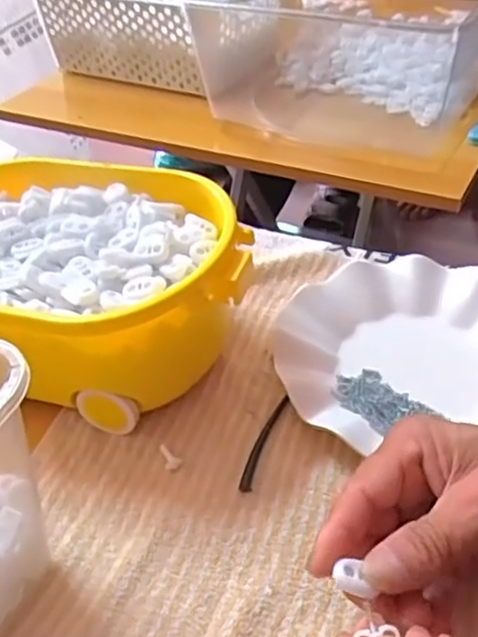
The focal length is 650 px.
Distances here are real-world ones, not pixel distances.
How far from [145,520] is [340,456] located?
121 millimetres

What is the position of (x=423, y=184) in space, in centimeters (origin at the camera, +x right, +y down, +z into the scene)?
(17.7, -12.9, 62.5)

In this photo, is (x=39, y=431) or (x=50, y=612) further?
(x=39, y=431)

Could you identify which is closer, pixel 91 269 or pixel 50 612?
pixel 50 612

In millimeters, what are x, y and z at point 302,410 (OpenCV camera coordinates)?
(38, 56, 394)

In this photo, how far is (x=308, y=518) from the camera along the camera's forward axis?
0.36 meters

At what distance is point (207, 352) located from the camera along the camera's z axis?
1.391ft

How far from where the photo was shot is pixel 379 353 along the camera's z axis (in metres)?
0.45

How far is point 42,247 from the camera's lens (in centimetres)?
42.9

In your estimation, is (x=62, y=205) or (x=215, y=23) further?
(x=215, y=23)

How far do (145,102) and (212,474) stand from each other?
0.57 meters

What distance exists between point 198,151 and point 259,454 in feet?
1.41

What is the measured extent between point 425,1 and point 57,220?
839mm

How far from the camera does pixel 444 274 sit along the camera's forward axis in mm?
489

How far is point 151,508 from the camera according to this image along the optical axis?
374 mm

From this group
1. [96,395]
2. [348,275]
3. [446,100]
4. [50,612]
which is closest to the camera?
[50,612]

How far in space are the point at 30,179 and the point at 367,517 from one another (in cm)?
34.5

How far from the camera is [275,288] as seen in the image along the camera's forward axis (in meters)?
0.52

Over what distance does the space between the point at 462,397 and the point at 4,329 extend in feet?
0.91

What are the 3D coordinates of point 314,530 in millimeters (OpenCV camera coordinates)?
(41, 117, 358)

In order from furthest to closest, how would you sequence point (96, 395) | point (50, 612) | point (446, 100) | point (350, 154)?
point (446, 100), point (350, 154), point (96, 395), point (50, 612)

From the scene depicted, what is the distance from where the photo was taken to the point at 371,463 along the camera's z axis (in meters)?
0.30

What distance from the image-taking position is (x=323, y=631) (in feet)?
1.04
